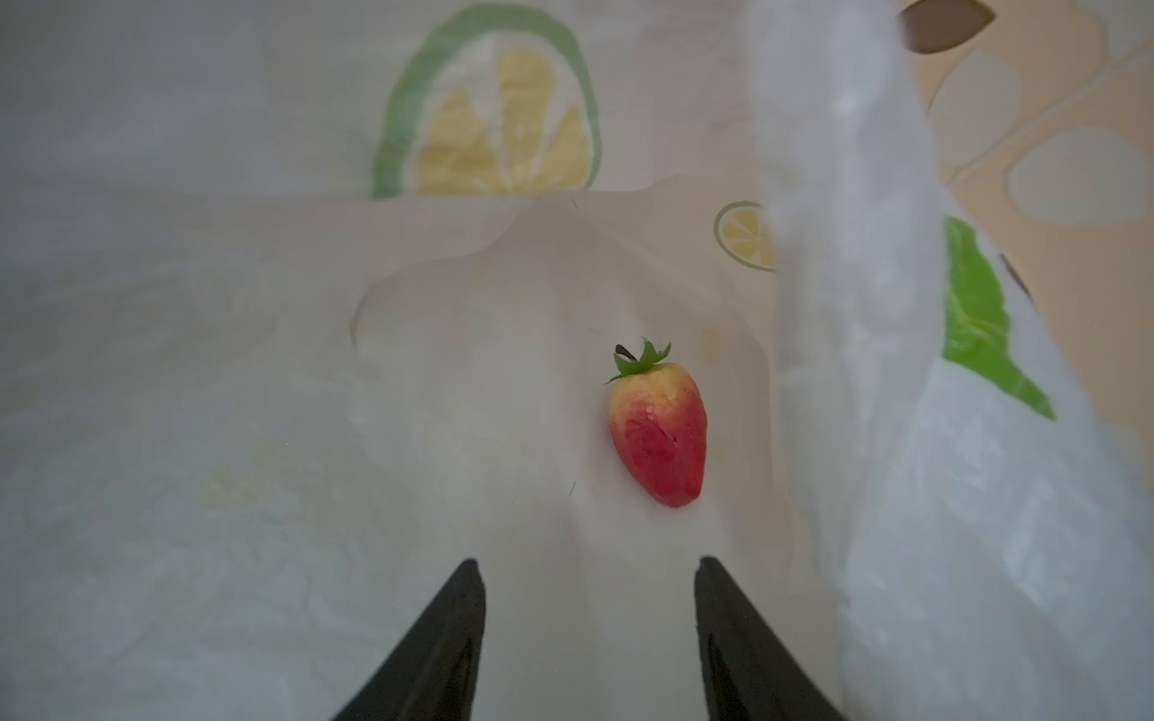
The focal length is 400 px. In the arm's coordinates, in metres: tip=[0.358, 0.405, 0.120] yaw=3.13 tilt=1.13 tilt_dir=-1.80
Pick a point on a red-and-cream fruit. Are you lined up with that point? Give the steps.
Red-and-cream fruit: pixel (659, 422)
Where the gripper would land if it went straight down: (482, 615)
Error right in the image: about 0.074 m
Error up in the image: about 0.082 m
Image right, in the arm's axes = (cos(yaw), sin(yaw)) = (cos(3.13), sin(3.13)) = (-1.000, 0.012)
Image up, in the arm's axes = (-sin(yaw), cos(yaw)) = (-0.012, -1.000)
Move = error right * image right + error up * image up = 0.074 * (-1.000, 0.012) + 0.082 * (-0.012, -1.000) = (-0.075, -0.081) m
New position = tip + move = (0.358, 0.405) + (-0.075, -0.081) = (0.283, 0.324) m
Distance to move = sqrt((-0.075)^2 + (-0.081)^2) = 0.110 m
Lined up (within 0.02 m)? 0.110 >= 0.02, so no
